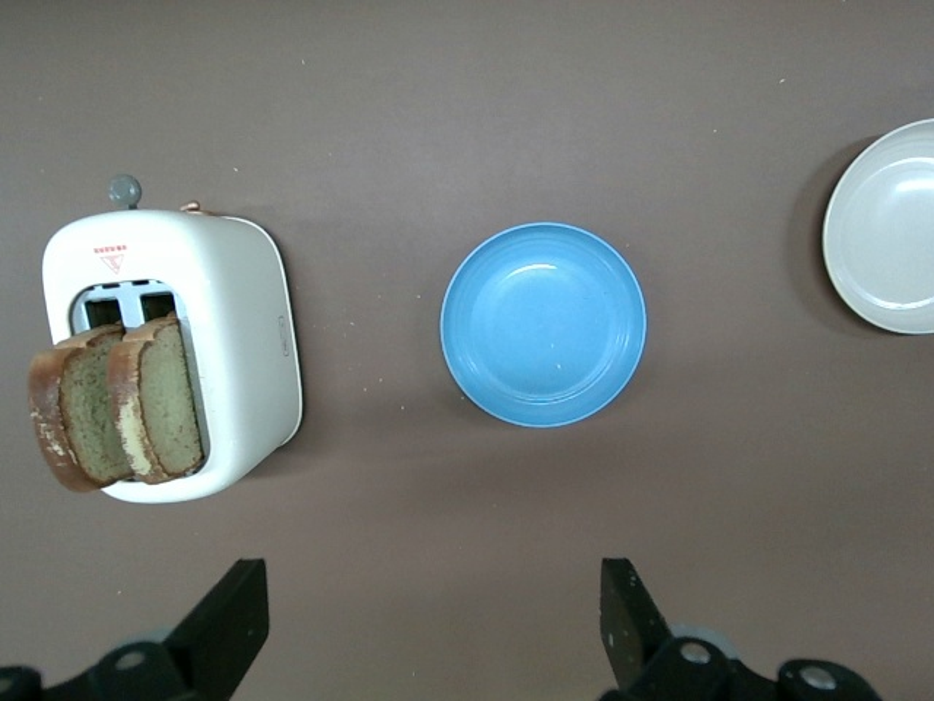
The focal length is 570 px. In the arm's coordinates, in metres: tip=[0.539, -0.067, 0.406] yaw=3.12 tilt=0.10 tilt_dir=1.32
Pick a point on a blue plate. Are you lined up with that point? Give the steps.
Blue plate: pixel (543, 322)
Spot straight below the gripper: (471, 342)
Error right in the image ≈ 0.073 m
Error up in the image ≈ 0.020 m
Image right, in the arm's axes = (cos(yaw), sin(yaw)) = (cos(3.12), sin(3.12)) = (-1.000, 0.022)
Image up, in the arm's axes = (-sin(yaw), cos(yaw)) = (-0.022, -1.000)
Move = error right × image right + error up × image up = 0.073 × (-1.000, 0.022) + 0.020 × (-0.022, -1.000) = (-0.073, -0.018) m
Target = tip + move = (0.539, -0.067) + (-0.073, -0.018) = (0.466, -0.085) m
Length of the move = √((-0.073)² + (-0.018)²) = 0.075 m
Lined up (within 0.02 m)? 0.075 ≥ 0.02, so no
